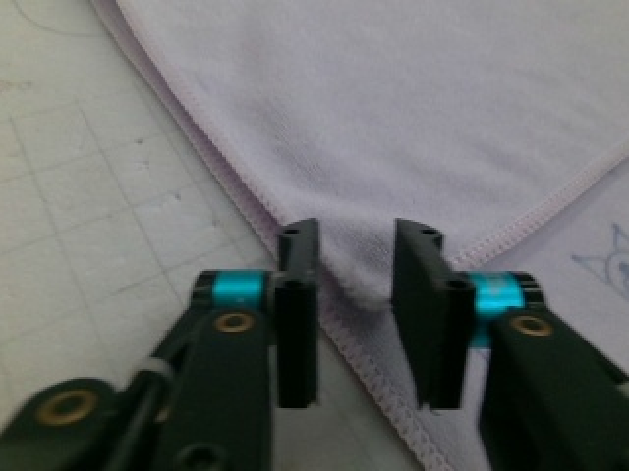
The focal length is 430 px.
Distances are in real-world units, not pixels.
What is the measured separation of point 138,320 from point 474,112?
0.480ft

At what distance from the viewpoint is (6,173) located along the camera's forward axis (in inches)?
4.80

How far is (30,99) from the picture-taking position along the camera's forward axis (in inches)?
5.47

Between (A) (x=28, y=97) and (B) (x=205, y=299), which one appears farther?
(A) (x=28, y=97)

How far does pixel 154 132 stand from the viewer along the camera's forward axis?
140 millimetres

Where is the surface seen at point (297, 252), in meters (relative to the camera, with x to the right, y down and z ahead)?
(-0.003, 0.003, 0.081)

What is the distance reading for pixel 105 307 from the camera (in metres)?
0.106

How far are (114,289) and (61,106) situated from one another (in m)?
0.071

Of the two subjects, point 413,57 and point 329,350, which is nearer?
point 329,350

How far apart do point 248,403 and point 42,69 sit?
151 millimetres

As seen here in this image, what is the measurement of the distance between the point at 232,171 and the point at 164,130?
0.028 metres

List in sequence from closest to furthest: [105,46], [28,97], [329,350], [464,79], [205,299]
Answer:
[205,299] < [329,350] < [28,97] < [105,46] < [464,79]

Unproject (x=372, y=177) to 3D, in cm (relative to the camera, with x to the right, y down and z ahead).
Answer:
(1.9, -1.9, 13.8)

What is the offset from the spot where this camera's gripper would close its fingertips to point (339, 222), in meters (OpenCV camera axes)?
(-0.003, -0.011, 0.002)

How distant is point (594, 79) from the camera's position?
204 millimetres

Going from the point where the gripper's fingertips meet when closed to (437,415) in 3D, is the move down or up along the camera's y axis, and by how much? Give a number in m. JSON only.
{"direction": "down", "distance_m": 0.031}

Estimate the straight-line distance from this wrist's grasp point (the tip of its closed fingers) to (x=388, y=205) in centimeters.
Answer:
2.5

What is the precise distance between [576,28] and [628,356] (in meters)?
0.191

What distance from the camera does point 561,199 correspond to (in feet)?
0.500

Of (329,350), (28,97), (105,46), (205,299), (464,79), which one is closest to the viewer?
(205,299)

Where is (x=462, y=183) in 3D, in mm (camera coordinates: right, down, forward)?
(52, -18, 149)

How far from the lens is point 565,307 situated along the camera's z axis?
129 mm

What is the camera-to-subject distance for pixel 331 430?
99 millimetres

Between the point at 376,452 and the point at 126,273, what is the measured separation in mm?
76

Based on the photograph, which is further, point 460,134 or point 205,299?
point 460,134

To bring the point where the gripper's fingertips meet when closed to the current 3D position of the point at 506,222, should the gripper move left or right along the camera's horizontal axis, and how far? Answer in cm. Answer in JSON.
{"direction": "right", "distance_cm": 5.3}

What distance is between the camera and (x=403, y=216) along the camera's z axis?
12.6 centimetres
